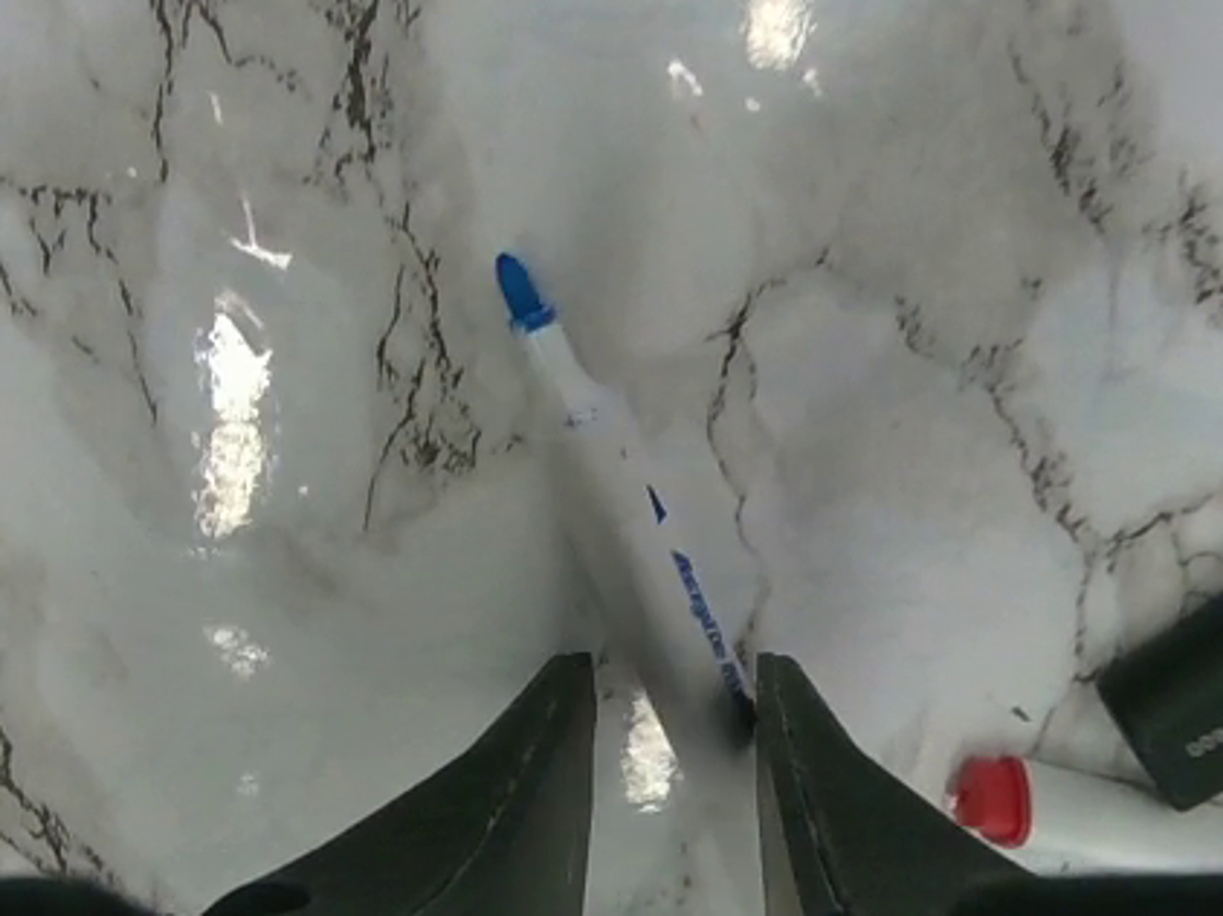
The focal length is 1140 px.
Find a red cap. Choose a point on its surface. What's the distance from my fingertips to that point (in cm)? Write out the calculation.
Where the fingertips would meet: at (674, 681), depth: about 14.9 cm
Red cap: at (992, 801), depth: about 16.0 cm
Forward = object depth - fingertip depth = 16.0 - 14.9 = 1.1 cm
Right of the fingertips: about 4.4 cm
Down from the fingertips: about 1.8 cm
Total distance = sqrt(forward^2 + right^2 + down^2) = sqrt(1.1^2 + 4.4^2 + 1.8^2) = 4.9 cm
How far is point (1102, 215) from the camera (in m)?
0.139
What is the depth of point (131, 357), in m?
0.133
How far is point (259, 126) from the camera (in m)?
0.126
